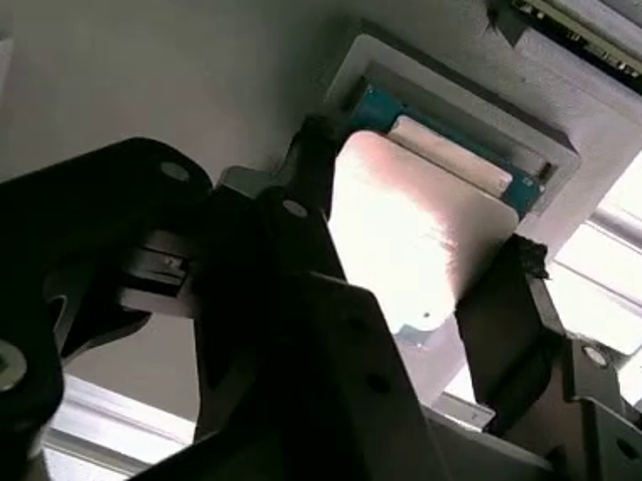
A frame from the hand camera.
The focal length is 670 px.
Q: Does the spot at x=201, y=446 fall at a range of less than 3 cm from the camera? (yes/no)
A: no
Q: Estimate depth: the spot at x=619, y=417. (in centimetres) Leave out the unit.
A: 9.7
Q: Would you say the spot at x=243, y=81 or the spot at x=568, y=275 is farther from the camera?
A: spot at x=568, y=275
